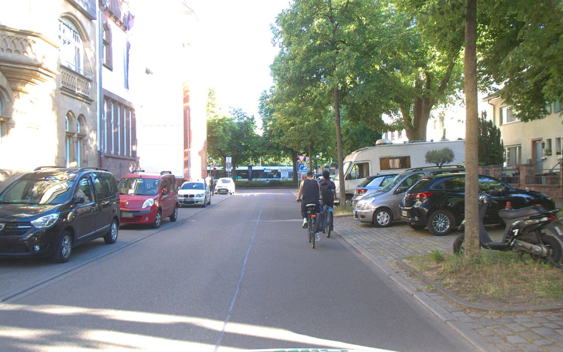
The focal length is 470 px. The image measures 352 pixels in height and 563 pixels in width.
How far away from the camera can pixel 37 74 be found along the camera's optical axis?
44.4 ft

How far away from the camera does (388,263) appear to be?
875cm

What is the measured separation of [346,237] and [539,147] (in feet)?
72.9

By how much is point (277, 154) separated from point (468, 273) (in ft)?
201

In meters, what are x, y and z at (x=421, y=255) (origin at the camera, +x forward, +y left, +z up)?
(8.71, -2.50, -1.45)

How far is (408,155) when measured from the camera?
21607mm

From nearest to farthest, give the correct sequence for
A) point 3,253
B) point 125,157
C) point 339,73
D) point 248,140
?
point 3,253, point 339,73, point 125,157, point 248,140

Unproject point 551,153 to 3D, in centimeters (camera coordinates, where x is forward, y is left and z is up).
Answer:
(2799, -1570, 108)

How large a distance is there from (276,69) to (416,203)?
9.29 meters

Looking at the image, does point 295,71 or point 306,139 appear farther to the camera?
point 306,139

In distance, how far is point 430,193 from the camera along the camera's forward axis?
472 inches

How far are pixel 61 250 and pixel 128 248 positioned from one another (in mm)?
2665

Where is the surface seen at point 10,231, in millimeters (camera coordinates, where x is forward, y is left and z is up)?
(8391, 4891, -980)

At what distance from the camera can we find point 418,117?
99.4ft

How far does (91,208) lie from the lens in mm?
10420

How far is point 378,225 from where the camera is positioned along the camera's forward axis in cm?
1443

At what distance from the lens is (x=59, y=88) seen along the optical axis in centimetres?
1690

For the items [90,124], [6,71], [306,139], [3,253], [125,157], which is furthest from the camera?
[306,139]

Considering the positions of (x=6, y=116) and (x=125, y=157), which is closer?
(x=6, y=116)

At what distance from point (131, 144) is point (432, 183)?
18.7 meters

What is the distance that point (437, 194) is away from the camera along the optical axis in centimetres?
1195

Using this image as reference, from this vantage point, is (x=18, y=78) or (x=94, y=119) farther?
(x=94, y=119)

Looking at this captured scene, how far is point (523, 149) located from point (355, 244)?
24367mm
